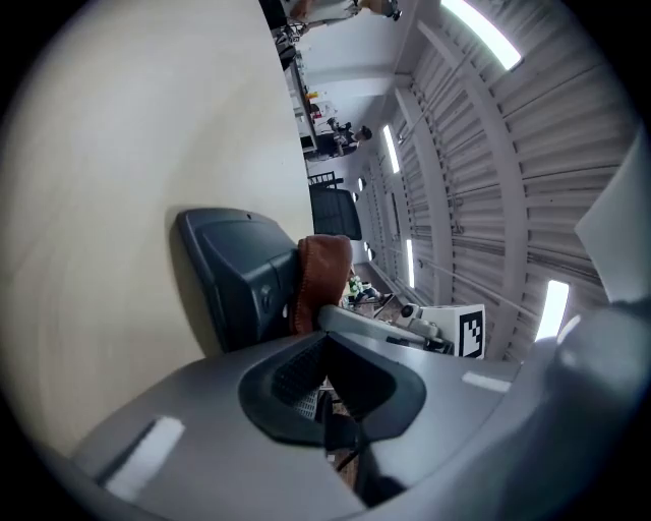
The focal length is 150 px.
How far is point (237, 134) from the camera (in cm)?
12.6
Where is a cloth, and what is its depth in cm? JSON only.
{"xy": [322, 277], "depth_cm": 13.4}
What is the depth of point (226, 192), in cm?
11.3
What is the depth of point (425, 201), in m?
3.016
